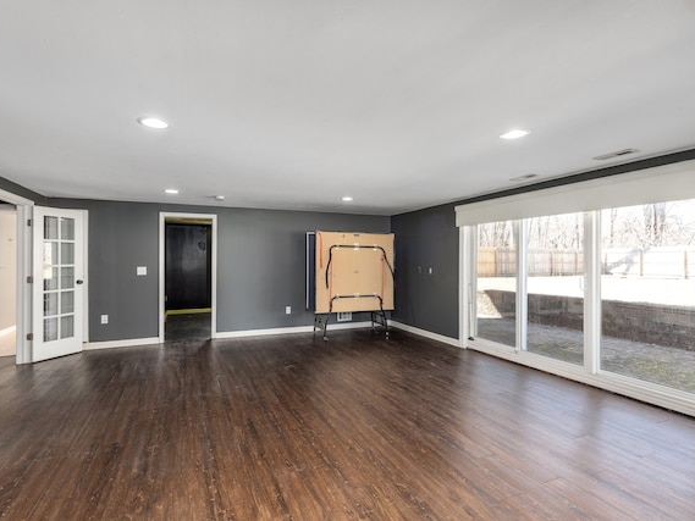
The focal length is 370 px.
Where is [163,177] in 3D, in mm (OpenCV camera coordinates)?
(-1976, -889, 3892)

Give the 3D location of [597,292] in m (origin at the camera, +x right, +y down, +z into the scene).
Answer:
(2.56, 0.33, 3.91)

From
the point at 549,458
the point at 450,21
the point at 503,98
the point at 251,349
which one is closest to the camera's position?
the point at 450,21

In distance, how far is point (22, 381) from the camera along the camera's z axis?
151 inches

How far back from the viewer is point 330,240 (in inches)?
238

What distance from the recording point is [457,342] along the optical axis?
563cm

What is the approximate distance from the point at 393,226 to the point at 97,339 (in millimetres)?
5322

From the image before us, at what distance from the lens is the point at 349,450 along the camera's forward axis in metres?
2.55

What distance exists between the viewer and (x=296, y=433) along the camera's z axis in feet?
9.14

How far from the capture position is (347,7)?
129 centimetres

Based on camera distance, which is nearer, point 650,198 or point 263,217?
point 650,198

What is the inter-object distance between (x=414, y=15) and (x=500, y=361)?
4462 millimetres

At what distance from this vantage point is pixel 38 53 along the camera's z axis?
1.50 metres

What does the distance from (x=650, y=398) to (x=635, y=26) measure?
3363mm

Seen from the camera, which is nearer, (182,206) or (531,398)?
(531,398)

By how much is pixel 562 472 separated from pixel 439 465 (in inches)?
29.1

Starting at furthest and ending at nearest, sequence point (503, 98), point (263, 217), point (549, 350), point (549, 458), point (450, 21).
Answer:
point (263, 217)
point (549, 350)
point (549, 458)
point (503, 98)
point (450, 21)

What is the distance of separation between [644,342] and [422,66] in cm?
358

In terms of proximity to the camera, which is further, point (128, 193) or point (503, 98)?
point (128, 193)

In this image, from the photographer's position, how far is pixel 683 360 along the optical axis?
3376 mm

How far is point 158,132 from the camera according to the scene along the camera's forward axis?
2505 mm

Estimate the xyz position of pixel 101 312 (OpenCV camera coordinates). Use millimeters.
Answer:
(-3622, 773, 5328)

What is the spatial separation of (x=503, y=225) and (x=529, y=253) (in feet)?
1.79
